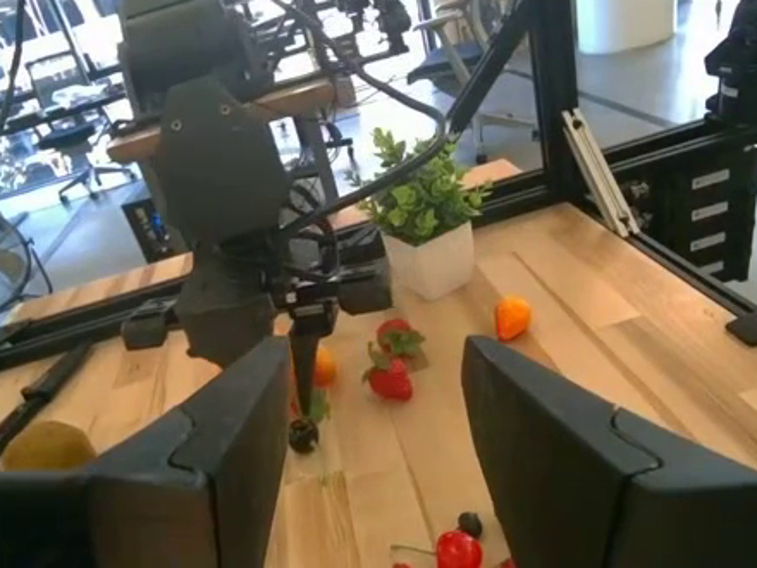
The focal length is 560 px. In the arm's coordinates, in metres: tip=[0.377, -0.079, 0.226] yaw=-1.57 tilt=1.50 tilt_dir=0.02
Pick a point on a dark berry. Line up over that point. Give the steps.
Dark berry: at (472, 525)
Where the gripper would land: below the picture
Offset right in the picture ≈ 0.009 m
Offset up in the picture ≈ 0.139 m
Picture right, in the arm's axes = (cos(yaw), sin(yaw)) = (cos(-1.57), sin(-1.57)) = (0.001, -1.000)
Picture up, in the arm's axes = (-sin(yaw), cos(yaw)) = (1.000, 0.001)
Move = offset right × picture right + offset up × picture up = 0.009 × (0.001, -1.000) + 0.139 × (1.000, 0.001) = (0.139, -0.009) m
New position = tip + move = (0.377, -0.079) + (0.139, -0.009) = (0.516, -0.088) m
Distance to move = √(0.139² + (-0.009)²) = 0.139 m
Already lined up (within 0.02 m)? 0.139 ≥ 0.02, so no
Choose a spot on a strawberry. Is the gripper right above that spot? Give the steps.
Strawberry: at (387, 377)
Where the gripper would land: below the picture
Offset right in the picture ≈ -0.025 m
Offset up in the picture ≈ 0.267 m
Picture right, in the arm's axes = (cos(yaw), sin(yaw)) = (cos(-1.57), sin(-1.57)) = (0.001, -1.000)
Picture up, in the arm's axes = (-sin(yaw), cos(yaw)) = (1.000, 0.001)
Move = offset right × picture right + offset up × picture up = -0.025 × (0.001, -1.000) + 0.267 × (1.000, 0.001) = (0.267, 0.025) m
New position = tip + move = (0.377, -0.079) + (0.267, 0.025) = (0.644, -0.054) m
Distance to move = √(0.267² + 0.025²) = 0.268 m
Lined up (within 0.02 m)? 0.268 ≥ 0.02, so no
